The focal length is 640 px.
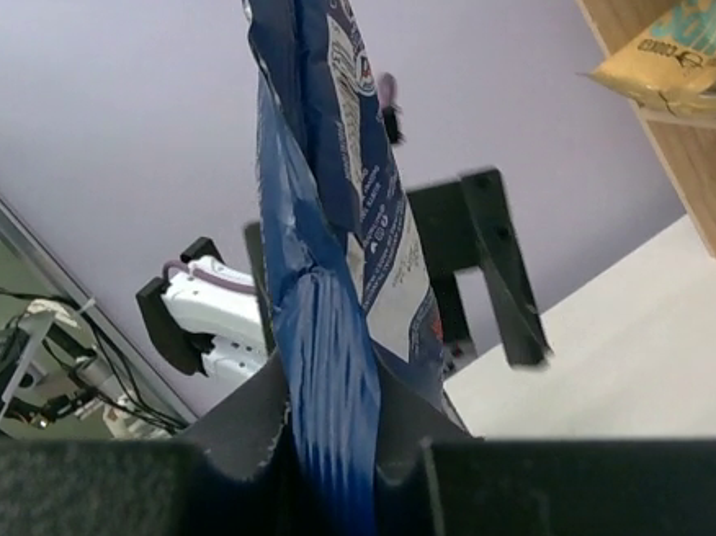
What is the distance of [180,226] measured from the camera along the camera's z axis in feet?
2.71

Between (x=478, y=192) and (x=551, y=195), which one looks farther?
(x=551, y=195)

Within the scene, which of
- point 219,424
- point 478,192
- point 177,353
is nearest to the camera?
point 219,424

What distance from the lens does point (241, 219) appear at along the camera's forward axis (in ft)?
2.74

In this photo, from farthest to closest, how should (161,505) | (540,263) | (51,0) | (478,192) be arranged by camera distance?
(540,263) → (51,0) → (478,192) → (161,505)

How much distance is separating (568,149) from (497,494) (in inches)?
35.12

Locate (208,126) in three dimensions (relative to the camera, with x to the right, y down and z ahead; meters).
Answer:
(-0.189, -0.178, 0.795)

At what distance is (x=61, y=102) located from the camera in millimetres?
759

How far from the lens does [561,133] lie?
86.0cm

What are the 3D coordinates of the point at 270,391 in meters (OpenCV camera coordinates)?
(-0.013, 0.019, 0.098)

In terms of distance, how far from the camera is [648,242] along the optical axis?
2.874ft

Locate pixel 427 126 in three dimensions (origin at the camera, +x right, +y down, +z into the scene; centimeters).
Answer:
(8.9, -18.3, 82.9)

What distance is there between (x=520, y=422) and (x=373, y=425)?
698mm

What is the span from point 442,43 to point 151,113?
0.37 m

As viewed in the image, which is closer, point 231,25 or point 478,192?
point 478,192

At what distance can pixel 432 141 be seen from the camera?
2.740ft

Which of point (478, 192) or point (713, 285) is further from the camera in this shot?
point (713, 285)

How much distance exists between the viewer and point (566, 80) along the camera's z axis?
0.84 m

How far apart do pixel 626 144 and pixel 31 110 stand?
30.51 inches

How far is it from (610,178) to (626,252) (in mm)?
113

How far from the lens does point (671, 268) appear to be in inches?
31.68

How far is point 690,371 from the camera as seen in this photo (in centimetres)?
65.6

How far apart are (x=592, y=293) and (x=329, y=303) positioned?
32.72 inches
